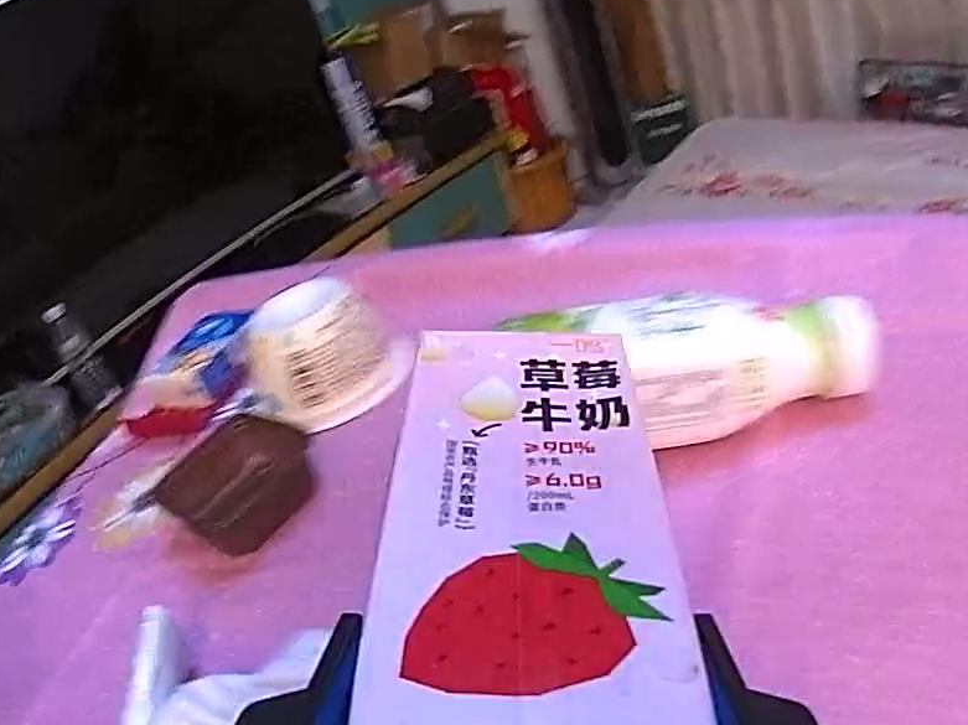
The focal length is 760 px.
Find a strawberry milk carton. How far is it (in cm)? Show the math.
Position in the image: (533, 574)
Edge pixels: (367, 611), (691, 615)
Apparent size = sqrt((691 - 367)^2 + (615 - 611)^2) = 324 px
Actual size: about 4.7 cm
Depth = focal length * actual size / apparent size = 760 * 4.7 / 324 = 11.0 cm
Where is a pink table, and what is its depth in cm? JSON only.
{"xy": [966, 527], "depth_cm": 22.6}
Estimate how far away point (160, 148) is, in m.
1.596
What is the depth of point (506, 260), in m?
0.427
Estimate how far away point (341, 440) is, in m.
0.370
